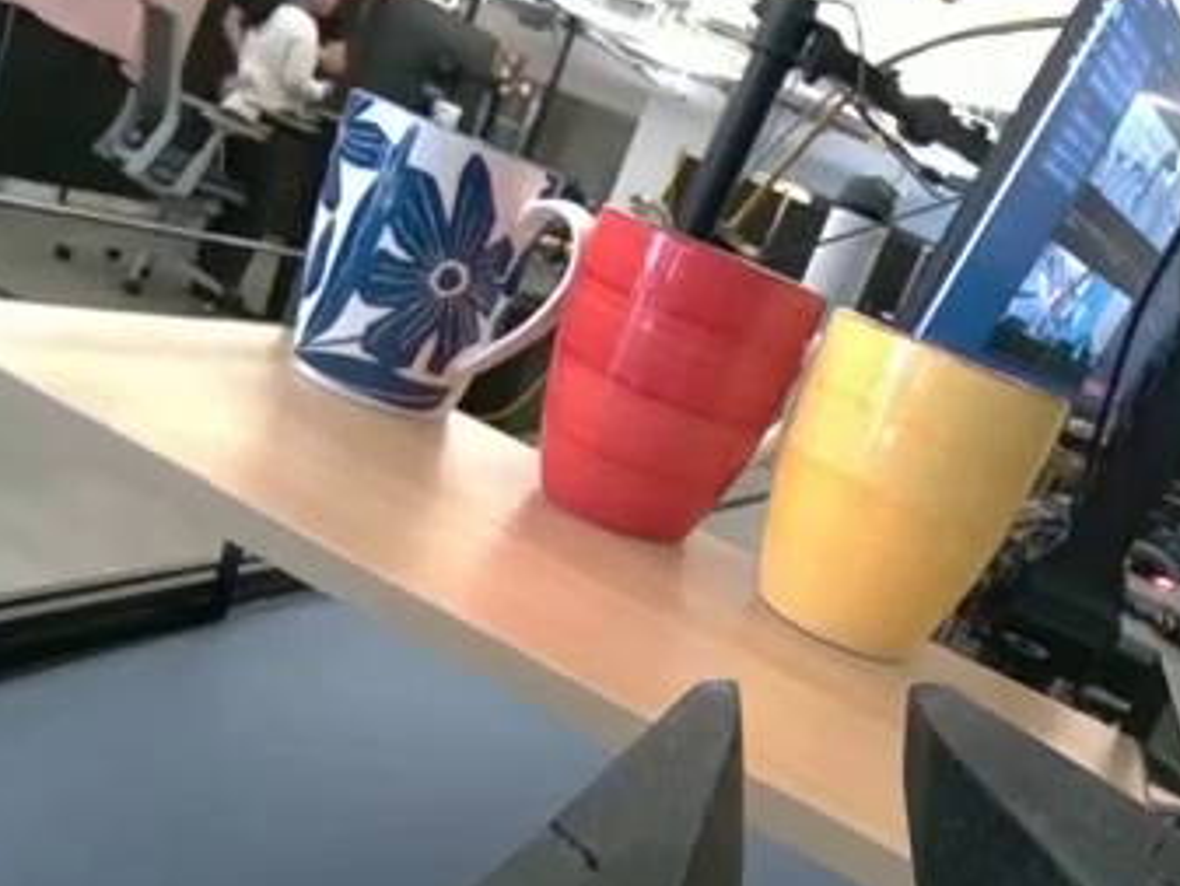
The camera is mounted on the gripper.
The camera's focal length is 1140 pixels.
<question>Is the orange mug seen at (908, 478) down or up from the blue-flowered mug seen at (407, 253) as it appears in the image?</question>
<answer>down</answer>
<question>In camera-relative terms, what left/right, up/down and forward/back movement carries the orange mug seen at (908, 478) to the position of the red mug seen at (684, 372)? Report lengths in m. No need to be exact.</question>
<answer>left by 0.07m; up by 0.04m; forward by 0.03m</answer>
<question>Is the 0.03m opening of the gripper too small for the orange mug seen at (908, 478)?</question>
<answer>yes</answer>
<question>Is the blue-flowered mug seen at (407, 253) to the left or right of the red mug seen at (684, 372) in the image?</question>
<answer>left</answer>
